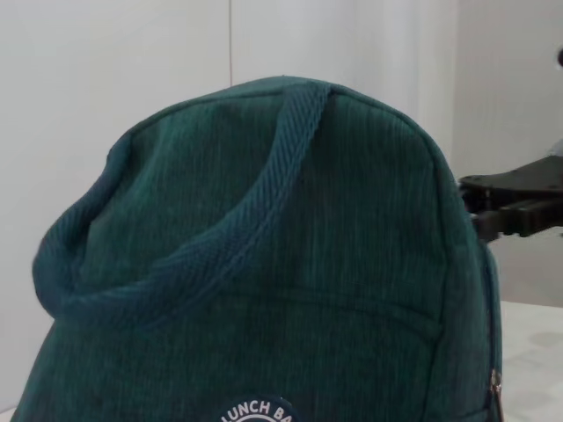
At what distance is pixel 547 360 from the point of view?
51.4 cm

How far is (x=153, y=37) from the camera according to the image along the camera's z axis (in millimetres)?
511

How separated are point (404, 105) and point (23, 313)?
907 mm

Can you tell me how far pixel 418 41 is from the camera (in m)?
1.185

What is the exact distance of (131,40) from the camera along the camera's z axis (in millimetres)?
489

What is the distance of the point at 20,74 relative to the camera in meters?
0.401

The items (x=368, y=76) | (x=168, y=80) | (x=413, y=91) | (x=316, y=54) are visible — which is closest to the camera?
(x=168, y=80)

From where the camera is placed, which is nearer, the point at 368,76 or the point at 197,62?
the point at 197,62

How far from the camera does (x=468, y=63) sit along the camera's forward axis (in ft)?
4.863

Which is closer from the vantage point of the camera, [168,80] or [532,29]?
[168,80]

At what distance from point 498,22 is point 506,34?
0.040 metres

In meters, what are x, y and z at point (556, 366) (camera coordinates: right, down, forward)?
(0.259, 0.141, 0.499)

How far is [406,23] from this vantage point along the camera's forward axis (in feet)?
3.656

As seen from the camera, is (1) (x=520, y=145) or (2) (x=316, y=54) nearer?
(2) (x=316, y=54)

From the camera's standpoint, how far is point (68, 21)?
0.432 meters

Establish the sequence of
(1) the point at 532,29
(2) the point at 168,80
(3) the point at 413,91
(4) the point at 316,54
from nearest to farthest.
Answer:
1. (2) the point at 168,80
2. (4) the point at 316,54
3. (3) the point at 413,91
4. (1) the point at 532,29

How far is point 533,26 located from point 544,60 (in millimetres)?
92

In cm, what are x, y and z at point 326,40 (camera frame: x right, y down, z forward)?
(7.7, -26.1, 81.4)

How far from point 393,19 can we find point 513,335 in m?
0.689

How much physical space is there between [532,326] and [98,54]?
535 mm

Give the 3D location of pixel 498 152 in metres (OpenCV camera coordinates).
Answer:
(0.607, -0.167, 1.474)

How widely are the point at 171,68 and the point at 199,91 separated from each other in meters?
0.046

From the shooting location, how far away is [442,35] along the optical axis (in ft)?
4.398
